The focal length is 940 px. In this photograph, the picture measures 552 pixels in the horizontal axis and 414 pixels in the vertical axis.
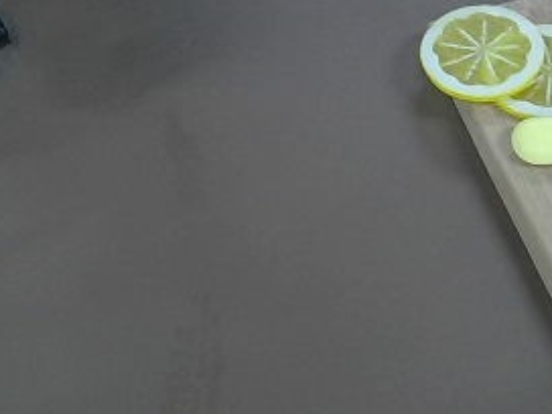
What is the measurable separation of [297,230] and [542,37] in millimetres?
151

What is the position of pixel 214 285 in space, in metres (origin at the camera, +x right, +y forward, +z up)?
(-0.028, 0.422, -0.034)

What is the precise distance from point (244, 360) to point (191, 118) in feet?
0.427

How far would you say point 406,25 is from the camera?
0.492 meters

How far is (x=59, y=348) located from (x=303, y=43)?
198mm

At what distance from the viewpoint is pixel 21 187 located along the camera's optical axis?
0.455 metres

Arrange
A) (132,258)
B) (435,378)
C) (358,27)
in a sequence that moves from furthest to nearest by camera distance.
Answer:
(358,27) > (132,258) > (435,378)

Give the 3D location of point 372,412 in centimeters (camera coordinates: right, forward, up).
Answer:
(3.8, 38.8, -8.2)

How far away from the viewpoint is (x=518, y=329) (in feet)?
1.320

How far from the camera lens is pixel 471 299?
16.16 inches

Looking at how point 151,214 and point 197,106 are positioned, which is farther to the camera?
point 197,106

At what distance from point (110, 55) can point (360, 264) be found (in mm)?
179

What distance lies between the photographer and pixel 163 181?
45.1 cm

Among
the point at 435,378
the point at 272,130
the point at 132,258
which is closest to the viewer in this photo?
the point at 435,378

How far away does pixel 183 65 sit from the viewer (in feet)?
1.600

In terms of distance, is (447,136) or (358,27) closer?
(447,136)

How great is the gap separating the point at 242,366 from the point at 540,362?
122mm

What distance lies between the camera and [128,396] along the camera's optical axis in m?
0.398

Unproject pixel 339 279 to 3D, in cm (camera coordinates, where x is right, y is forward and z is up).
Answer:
(2.8, 41.9, -3.1)

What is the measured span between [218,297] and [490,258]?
12.1 centimetres

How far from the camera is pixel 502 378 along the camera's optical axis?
0.392 m

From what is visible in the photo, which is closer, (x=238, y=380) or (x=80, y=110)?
(x=238, y=380)

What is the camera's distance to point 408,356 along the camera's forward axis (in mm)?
399
